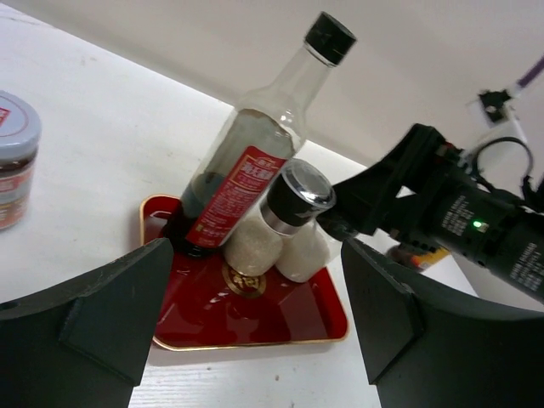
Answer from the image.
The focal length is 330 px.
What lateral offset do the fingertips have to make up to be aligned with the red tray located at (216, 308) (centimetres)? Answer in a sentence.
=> The sideways correction needed to align the end effector with the red tray located at (216, 308) is 4 cm left.
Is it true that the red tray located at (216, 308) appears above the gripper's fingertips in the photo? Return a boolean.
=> False.
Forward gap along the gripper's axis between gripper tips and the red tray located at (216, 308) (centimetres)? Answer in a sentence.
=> The axial distance from the jaws to the red tray located at (216, 308) is 5 cm.
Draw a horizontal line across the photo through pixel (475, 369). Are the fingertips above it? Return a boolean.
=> True.
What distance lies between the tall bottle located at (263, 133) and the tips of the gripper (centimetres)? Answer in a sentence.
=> The straight-line distance between the gripper tips and the tall bottle located at (263, 133) is 12 cm.
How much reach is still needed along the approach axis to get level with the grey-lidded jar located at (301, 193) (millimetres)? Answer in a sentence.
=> Moving straight along its axis, the tool tip reaches the level of the grey-lidded jar located at (301, 193) after 115 mm.
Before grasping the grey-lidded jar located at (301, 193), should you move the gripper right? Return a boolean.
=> True
